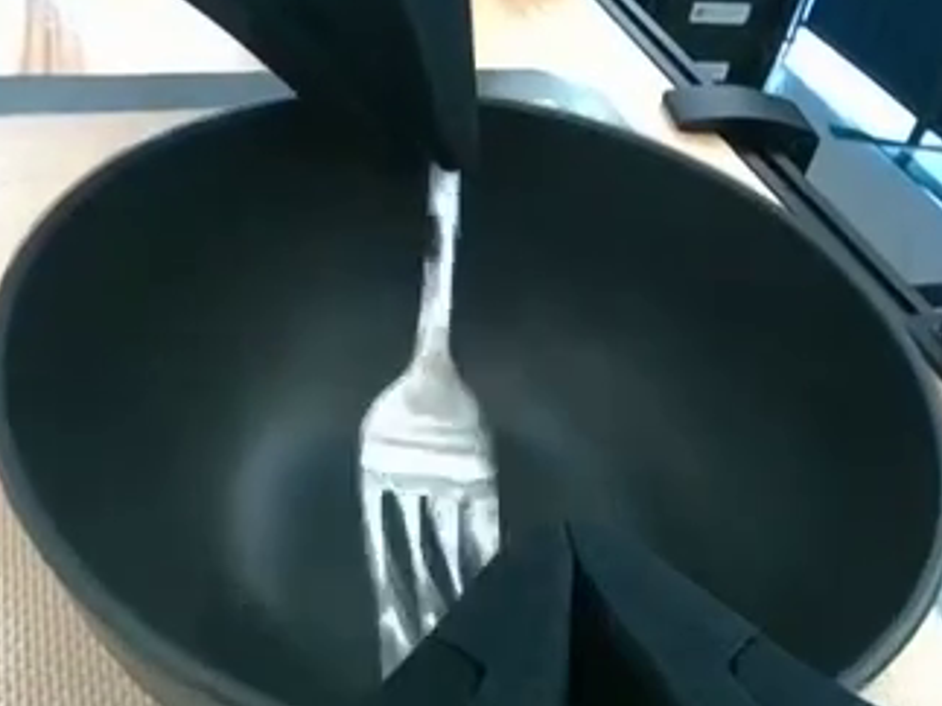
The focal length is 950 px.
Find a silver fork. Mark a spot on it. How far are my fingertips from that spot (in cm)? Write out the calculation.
Where the fingertips would meet: at (569, 565), depth ≈ 11.0 cm
Silver fork: at (427, 450), depth ≈ 20.3 cm
Forward = object depth - fingertip depth = 20.3 - 11.0 = 9.3 cm
Right of the fingertips ≈ -2.2 cm
Down from the fingertips ≈ -0.8 cm
Distance = √(forward² + right² + down²) = √(9.3² + (-2.2)² + (-0.8)²) = 9.6 cm
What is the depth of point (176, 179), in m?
0.182
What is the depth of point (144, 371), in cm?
17.9
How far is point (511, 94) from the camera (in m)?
0.375
